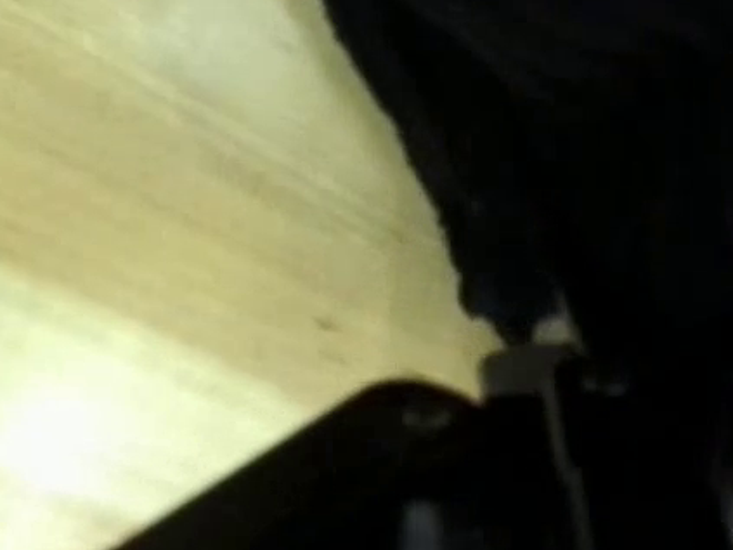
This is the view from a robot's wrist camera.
I want to know how far point 399,224 is from the camera. Answer in cm. Format: JSON
Answer:
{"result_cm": 19.5}
Find the distance between point 328,262 and the camera. Answer in cm. Format: JSON
Answer:
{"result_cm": 19.3}
Can you tell how far point 390,202 is from the camera? Answer in cm. Format: JSON
Answer:
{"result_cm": 19.3}
How far from the camera would you say point 406,111 is? Answer in cm. Format: JSON
Answer:
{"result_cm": 17.6}
Length of the straight line joining point 406,111 and point 399,224? Answer in cm. Format: JSON
Answer:
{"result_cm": 2.4}
Can you tell how far point 111,124 is from the camera? Answer in cm. Format: JSON
Answer:
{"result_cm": 17.8}
I'd like to know the distance between point 198,464 and point 328,262. Answer in cm. Format: JSON
Answer:
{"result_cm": 3.6}
